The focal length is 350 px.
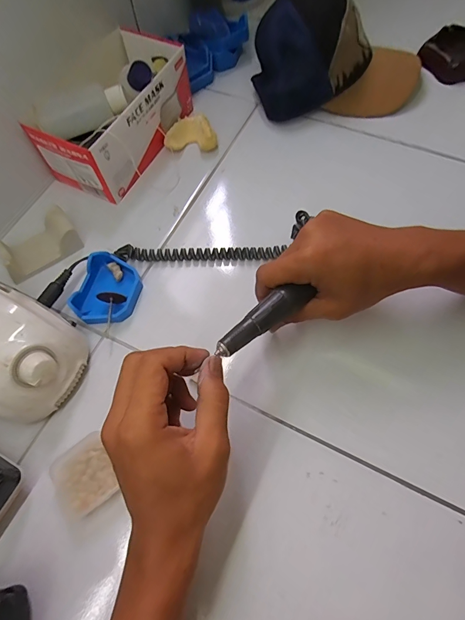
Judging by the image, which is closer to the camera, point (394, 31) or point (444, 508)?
point (444, 508)

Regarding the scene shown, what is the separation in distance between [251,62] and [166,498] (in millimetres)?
617

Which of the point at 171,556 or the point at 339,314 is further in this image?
the point at 339,314

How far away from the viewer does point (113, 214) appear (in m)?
0.455

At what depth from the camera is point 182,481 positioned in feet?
0.762

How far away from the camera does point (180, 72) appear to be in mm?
463

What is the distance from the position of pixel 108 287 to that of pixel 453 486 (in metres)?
0.392

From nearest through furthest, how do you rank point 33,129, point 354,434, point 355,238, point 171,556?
1. point 171,556
2. point 355,238
3. point 354,434
4. point 33,129

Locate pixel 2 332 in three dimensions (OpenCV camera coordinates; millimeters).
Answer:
(-201, 19, 309)

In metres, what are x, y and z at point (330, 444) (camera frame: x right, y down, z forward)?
(0.090, 0.124, 0.328)

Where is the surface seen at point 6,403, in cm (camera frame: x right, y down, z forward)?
(-19.7, 8.1, 30.8)

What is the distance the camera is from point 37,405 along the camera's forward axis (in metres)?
0.322

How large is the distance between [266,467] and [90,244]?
0.325m

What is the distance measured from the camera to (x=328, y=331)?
374mm

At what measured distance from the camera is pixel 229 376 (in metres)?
0.357

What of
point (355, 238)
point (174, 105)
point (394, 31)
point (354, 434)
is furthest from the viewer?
point (394, 31)

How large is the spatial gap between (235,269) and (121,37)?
14.21 inches

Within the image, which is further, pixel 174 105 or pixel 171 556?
pixel 174 105

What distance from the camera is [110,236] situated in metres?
0.440

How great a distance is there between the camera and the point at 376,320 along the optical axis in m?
0.372

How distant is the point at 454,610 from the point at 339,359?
21.4cm

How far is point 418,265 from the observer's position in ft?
0.974

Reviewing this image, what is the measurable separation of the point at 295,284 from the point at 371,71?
1.307ft
